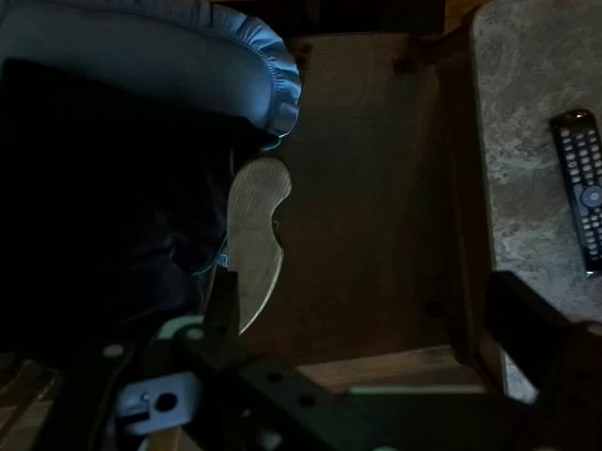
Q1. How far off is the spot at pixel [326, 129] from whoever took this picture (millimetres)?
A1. about 1119 mm

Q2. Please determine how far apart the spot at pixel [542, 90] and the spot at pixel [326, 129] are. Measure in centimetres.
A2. about 59.8 cm

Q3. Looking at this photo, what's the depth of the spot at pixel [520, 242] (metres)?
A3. about 0.612 m

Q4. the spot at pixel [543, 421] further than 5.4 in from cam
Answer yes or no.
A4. no

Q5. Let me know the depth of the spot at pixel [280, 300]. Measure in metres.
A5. about 1.220 m

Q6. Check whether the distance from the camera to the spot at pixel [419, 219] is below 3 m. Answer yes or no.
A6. yes

